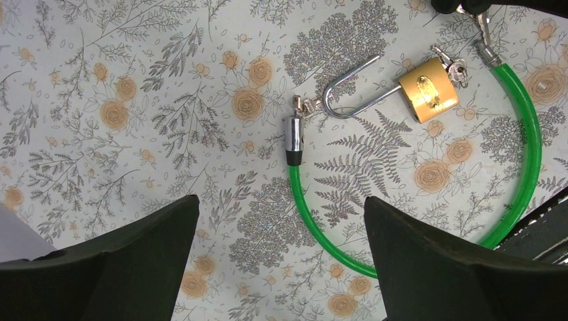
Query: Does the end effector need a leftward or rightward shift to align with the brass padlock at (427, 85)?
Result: Right
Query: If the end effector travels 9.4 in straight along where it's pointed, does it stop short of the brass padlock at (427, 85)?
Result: No
